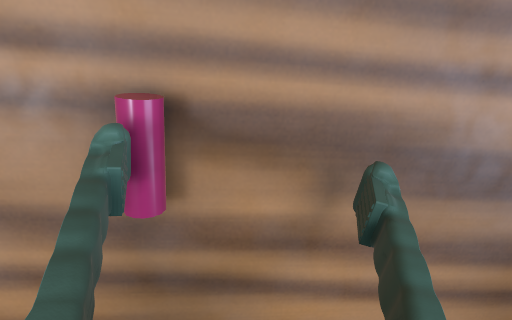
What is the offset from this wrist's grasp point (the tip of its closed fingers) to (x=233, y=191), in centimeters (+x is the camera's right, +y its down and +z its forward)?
(-1.1, 1.7, 4.1)

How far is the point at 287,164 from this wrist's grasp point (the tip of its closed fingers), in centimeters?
4.6

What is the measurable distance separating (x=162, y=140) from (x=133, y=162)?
0.066 feet

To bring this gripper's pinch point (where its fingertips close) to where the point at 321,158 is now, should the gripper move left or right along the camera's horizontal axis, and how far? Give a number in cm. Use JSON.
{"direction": "right", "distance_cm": 4.9}

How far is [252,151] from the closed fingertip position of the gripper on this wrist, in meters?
0.03

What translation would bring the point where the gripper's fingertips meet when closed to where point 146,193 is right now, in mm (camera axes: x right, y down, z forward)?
(-59, 15, 8)

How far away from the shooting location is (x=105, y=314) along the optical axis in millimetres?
240

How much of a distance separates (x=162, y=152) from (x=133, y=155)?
0.02 meters

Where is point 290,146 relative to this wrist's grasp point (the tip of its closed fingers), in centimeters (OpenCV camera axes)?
(2.7, -1.4, 3.4)

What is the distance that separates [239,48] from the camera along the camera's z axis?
0.615 ft

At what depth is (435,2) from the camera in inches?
7.51

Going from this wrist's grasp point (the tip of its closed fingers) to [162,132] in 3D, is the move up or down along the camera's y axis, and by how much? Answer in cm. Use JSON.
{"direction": "up", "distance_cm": 2.0}

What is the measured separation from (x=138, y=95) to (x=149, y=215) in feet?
0.23

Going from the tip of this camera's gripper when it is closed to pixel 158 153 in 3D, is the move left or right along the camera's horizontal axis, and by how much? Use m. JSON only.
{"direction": "left", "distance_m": 0.052}

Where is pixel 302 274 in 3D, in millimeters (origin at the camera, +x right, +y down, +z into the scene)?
(36, 89, 247)

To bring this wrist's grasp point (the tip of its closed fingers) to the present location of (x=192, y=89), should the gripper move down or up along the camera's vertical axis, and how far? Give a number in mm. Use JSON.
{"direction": "up", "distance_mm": 47}

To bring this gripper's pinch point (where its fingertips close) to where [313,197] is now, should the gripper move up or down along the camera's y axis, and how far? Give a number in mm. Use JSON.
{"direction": "down", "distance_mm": 22}

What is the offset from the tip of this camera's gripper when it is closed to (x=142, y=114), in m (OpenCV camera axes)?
(-0.056, -0.029, -0.007)

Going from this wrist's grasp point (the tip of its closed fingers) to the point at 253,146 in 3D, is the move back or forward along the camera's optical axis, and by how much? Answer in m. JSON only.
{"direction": "forward", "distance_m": 0.032}

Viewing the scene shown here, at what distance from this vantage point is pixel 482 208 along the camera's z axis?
0.803 ft
